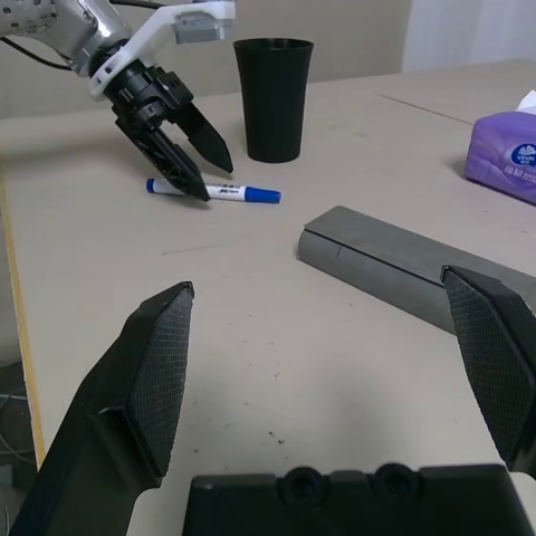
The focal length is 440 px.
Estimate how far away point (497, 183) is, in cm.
43.3
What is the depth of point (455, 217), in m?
0.394
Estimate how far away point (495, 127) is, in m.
0.417
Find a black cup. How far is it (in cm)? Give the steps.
Pixel: (271, 99)
Endpoints: (273, 38), (273, 163)
Apparent span = 163 - 38 = 125 px
Actual span ≈ 13.7 cm
Distance from the camera = focal length · actual span / apparent span = 440 · 13.7 / 125 = 48.2 cm
